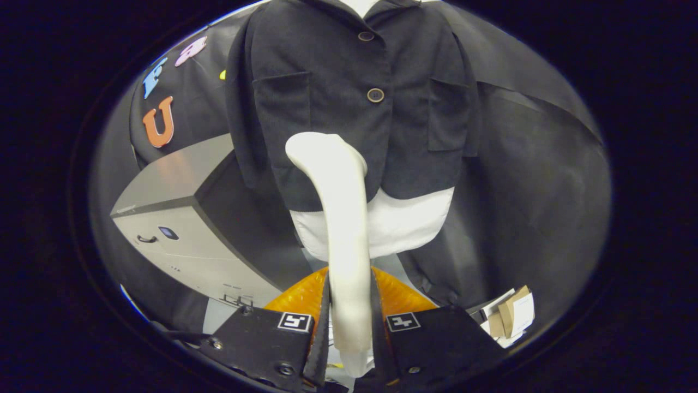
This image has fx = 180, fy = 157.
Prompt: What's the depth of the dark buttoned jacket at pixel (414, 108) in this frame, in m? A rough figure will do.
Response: Approximately 0.22 m.

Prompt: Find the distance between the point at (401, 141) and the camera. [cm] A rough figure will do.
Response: Approximately 25 cm.

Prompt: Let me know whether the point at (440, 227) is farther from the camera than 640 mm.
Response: No.

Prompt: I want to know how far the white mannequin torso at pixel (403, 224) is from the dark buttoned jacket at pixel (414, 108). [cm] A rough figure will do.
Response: Approximately 25 cm.

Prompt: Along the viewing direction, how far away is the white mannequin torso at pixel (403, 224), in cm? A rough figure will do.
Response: Approximately 35 cm.

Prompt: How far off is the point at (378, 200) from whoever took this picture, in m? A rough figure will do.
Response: Approximately 0.31 m.

